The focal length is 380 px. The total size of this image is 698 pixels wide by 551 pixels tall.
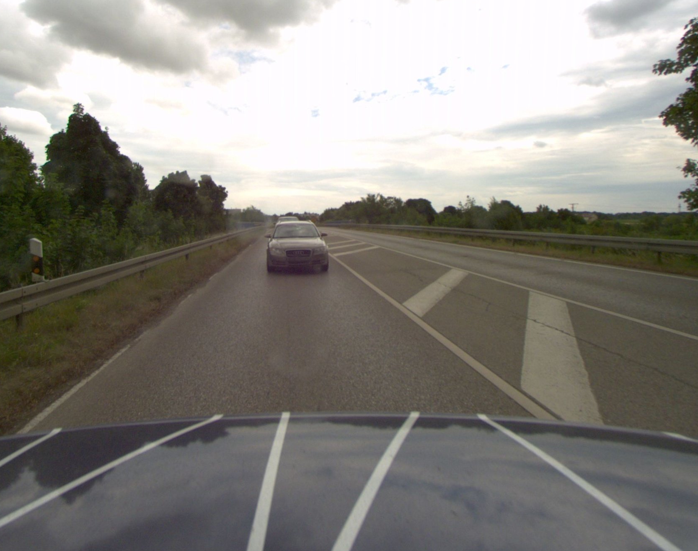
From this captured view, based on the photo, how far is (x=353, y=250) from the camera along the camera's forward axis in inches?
722

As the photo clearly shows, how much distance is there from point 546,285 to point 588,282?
116 cm

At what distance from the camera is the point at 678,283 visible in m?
9.47

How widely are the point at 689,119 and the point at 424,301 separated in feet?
28.2

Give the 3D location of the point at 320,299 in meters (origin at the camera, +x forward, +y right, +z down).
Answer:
(7.79, -0.65, 0.47)

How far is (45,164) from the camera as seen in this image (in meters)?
15.9

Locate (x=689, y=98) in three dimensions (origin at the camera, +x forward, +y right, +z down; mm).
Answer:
(10433, 8239, -4445)

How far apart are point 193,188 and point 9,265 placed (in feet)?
113

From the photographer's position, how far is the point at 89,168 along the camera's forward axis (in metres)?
15.7

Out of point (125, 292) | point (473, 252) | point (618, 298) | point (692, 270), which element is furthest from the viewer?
point (473, 252)

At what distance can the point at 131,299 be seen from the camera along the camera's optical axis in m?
6.61

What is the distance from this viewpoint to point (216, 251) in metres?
15.6

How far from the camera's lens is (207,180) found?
151 feet

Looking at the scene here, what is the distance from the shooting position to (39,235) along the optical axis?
7.08m

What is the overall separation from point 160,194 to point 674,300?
39696 millimetres

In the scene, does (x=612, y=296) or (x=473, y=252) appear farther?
(x=473, y=252)

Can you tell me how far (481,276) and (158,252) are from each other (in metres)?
11.1

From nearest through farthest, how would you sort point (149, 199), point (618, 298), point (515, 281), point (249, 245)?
point (618, 298) → point (515, 281) → point (249, 245) → point (149, 199)

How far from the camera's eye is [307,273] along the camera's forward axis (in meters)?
11.3

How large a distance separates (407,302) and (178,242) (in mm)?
12903

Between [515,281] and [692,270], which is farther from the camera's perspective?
[692,270]

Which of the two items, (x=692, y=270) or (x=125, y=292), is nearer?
(x=125, y=292)

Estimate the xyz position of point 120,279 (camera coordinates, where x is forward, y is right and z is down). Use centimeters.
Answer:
(676, -439, 11)
